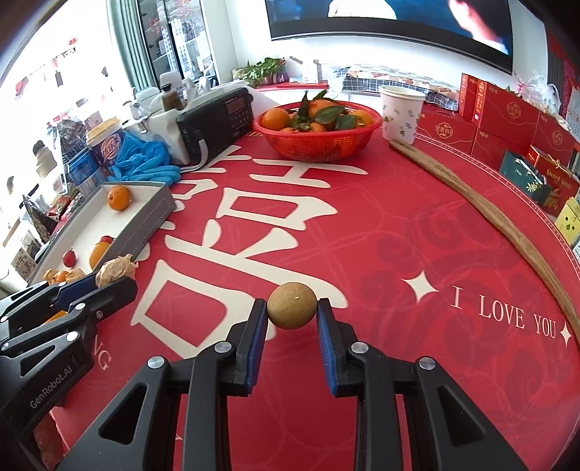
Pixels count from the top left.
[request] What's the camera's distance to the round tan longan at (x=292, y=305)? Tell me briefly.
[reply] 4.3 in from the camera.
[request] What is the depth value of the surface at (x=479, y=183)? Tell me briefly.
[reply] 8.4 in, roughly.
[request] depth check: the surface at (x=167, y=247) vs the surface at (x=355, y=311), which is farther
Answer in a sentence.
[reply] The farther one is the surface at (x=167, y=247).
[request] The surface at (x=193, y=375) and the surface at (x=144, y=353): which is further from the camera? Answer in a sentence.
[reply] The surface at (x=144, y=353) is farther.
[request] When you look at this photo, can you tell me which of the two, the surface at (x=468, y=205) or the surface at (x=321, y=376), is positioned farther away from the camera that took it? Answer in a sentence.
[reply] The surface at (x=468, y=205) lies farther out.
